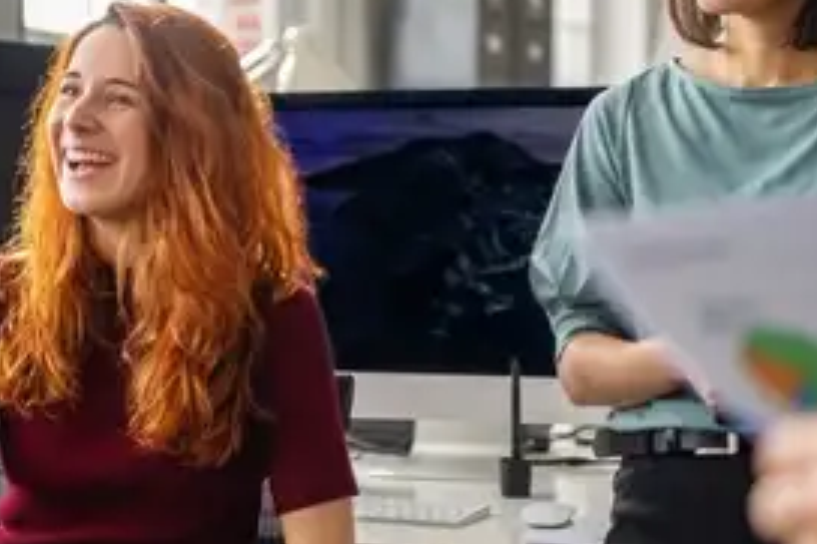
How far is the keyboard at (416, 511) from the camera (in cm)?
238.3
